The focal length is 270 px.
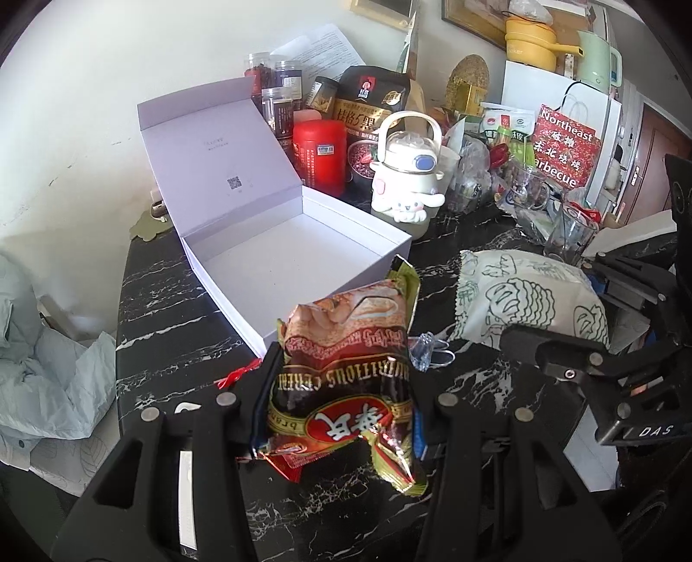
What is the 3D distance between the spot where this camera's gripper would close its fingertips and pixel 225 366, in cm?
17.6

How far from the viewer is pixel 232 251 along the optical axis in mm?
384

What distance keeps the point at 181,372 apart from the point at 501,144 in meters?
0.69

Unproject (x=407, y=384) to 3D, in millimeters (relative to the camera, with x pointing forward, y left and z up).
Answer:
(80, -23, -35)

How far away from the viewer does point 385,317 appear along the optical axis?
0.307 feet

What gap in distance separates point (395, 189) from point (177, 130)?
1.216 feet

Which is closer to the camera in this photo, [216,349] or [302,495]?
[302,495]

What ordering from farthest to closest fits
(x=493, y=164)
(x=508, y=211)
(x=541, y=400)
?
(x=508, y=211), (x=493, y=164), (x=541, y=400)

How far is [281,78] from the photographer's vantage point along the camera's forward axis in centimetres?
42.3

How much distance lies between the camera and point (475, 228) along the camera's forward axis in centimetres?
45.7

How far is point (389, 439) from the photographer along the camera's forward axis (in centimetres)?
7.2

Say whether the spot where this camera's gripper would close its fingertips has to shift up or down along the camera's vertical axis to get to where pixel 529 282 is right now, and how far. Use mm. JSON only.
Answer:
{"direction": "up", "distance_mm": 32}

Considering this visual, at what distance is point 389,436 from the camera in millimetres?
72

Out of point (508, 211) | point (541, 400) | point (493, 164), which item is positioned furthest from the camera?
point (508, 211)

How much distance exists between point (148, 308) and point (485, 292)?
38.6 cm

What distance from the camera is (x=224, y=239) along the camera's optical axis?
375 millimetres

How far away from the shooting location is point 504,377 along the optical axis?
0.777 ft

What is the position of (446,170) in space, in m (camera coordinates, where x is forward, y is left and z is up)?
(0.400, -0.186, 0.180)

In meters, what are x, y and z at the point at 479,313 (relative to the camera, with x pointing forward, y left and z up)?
(0.097, -0.058, -0.015)

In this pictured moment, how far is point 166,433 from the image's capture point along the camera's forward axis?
57mm

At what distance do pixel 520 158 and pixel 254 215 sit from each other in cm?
73.3

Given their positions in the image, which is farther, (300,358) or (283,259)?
(283,259)

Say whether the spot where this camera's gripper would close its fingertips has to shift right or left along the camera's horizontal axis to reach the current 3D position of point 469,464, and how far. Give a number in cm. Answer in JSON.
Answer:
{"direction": "right", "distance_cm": 3.3}

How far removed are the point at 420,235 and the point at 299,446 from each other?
37.8 cm

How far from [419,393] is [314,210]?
40.1 cm

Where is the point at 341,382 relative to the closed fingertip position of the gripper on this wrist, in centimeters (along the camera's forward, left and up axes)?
(-5.5, -0.1, 0.3)

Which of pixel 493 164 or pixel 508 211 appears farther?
pixel 508 211
